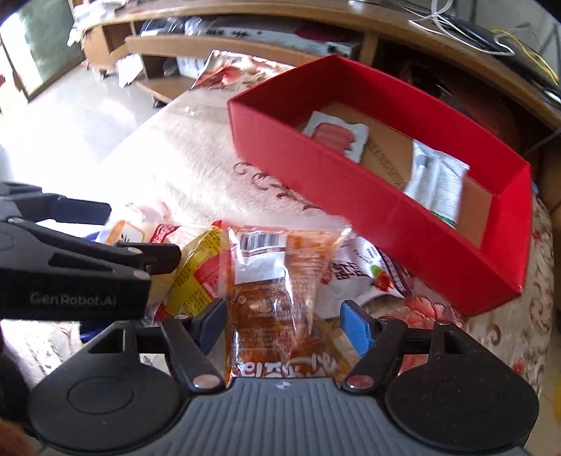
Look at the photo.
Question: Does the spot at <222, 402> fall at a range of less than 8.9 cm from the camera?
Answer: yes

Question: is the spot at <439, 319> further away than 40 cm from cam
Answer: no

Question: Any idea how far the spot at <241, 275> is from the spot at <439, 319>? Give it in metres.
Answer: Estimated: 0.166 m.

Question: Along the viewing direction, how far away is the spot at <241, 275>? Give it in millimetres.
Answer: The spot at <241, 275> sits about 140 mm away.

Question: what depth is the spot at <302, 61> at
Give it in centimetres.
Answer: About 31.6 cm.

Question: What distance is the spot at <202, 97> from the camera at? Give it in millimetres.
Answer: I'd say 324 mm.

